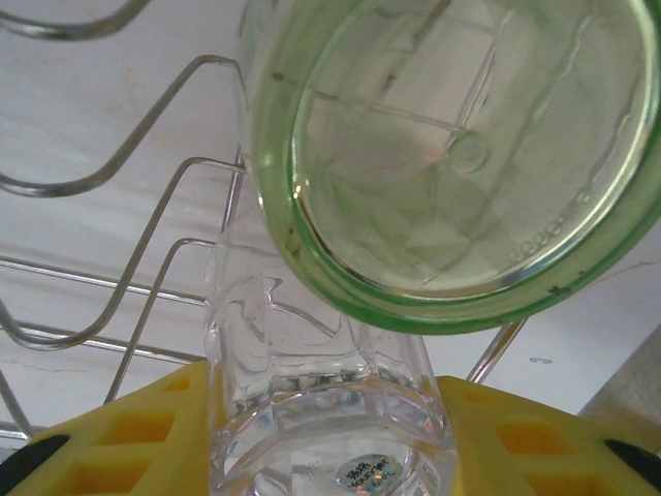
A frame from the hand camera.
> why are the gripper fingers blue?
They're yellow, not blue.
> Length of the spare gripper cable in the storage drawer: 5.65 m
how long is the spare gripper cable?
The spare gripper cable is 5.65 m long.
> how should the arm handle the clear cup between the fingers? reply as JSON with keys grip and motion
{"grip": "gentle, even pressure on both sides", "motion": "slow, avoid bumping the green-tinted cup and the wires"}
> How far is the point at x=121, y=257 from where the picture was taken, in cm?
approx. 17.4 centimetres
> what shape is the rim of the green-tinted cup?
Round, a circle
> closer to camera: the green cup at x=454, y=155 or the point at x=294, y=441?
the point at x=294, y=441
